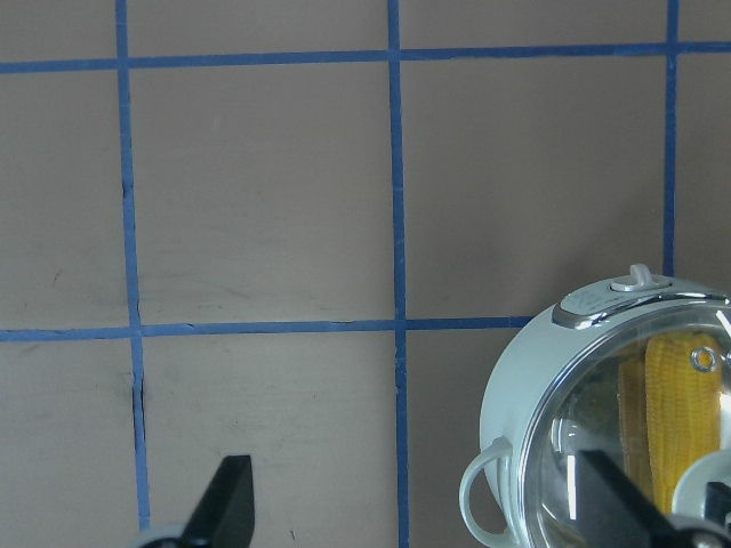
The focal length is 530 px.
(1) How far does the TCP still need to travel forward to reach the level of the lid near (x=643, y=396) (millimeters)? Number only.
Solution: 244
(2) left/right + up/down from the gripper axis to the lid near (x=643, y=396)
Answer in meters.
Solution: right: 0.201, then down: 0.063
